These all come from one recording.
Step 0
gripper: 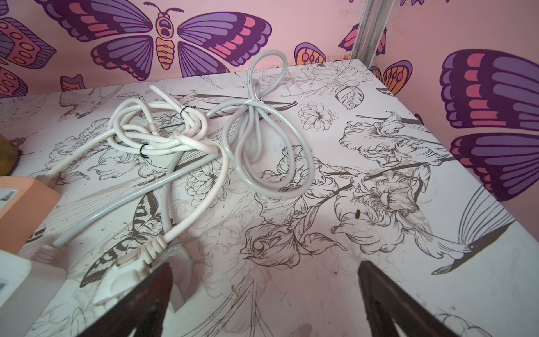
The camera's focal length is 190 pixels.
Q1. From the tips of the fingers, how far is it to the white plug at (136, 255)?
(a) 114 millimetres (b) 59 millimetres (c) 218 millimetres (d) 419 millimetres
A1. a

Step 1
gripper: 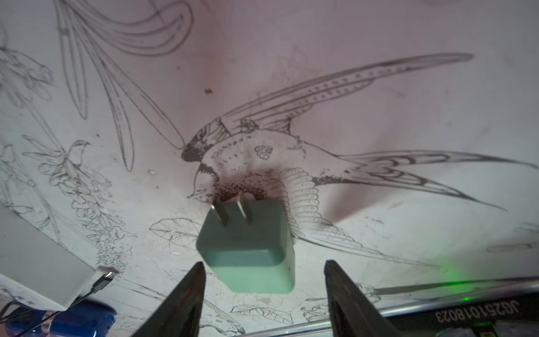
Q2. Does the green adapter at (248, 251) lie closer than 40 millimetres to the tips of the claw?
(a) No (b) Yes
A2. b

